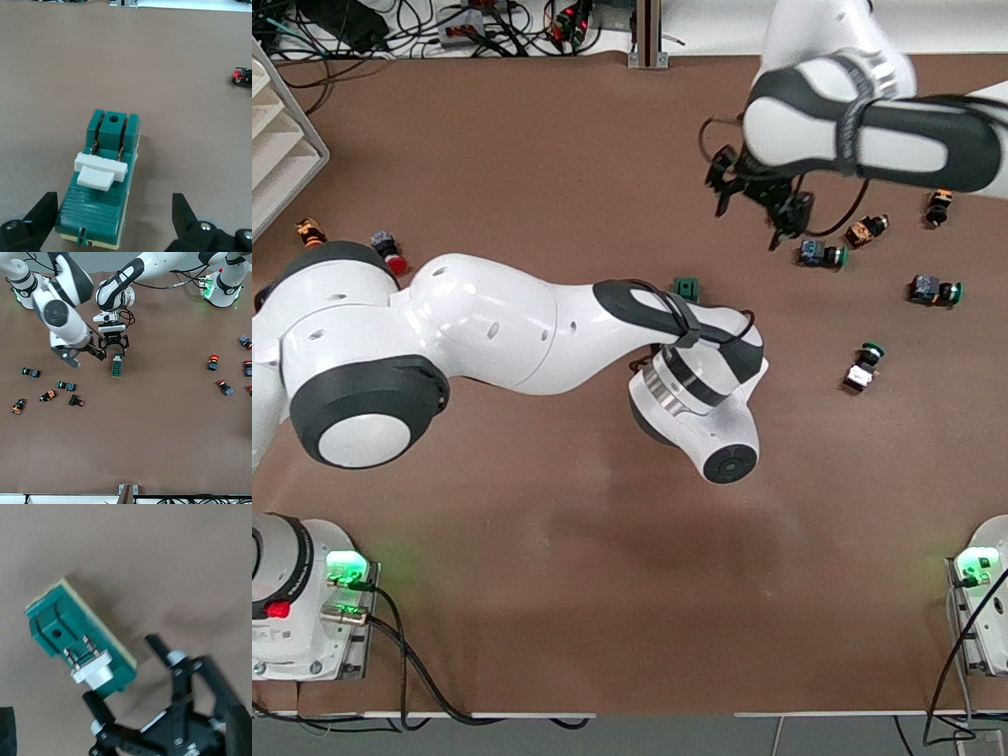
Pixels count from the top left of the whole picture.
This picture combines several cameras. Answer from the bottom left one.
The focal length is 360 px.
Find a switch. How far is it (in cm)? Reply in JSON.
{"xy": [80, 636], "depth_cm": 31.3}
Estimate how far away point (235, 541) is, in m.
0.34
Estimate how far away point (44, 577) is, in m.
0.34
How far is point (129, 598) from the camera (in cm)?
35.2
